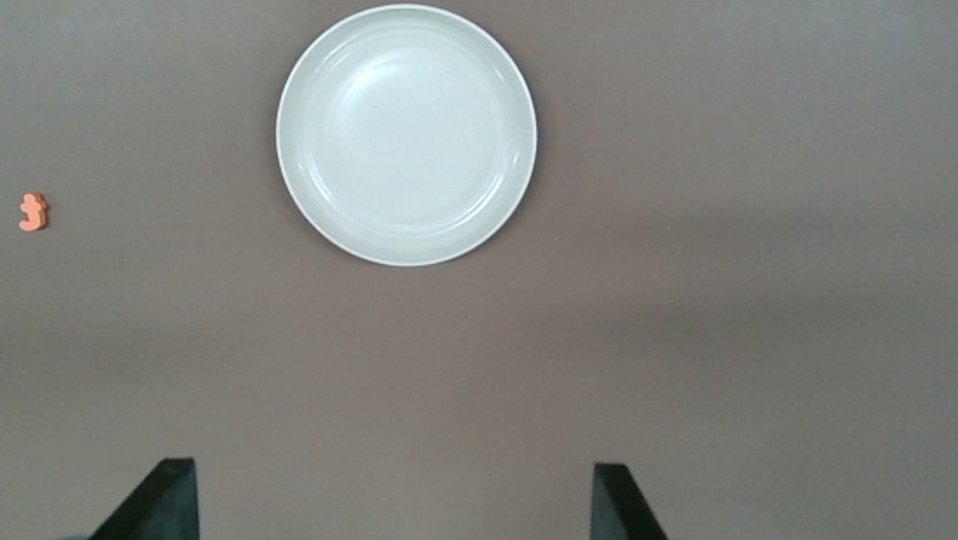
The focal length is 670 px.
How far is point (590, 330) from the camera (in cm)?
57.1
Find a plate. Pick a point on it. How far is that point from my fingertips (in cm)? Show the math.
Where the fingertips would meet: pixel (400, 478), depth ≈ 16.4 cm
Plate: pixel (408, 125), depth ≈ 52.8 cm
Ahead = object depth - fingertip depth = 52.8 - 16.4 = 36.4 cm
Right of the fingertips ≈ -1.8 cm
Down from the fingertips ≈ -14.4 cm
Straight-line distance = √(ahead² + right² + down²) = √(36.4² + (-1.8)² + (-14.4)²) = 39.2 cm
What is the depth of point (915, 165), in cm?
54.0
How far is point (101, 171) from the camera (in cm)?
54.1
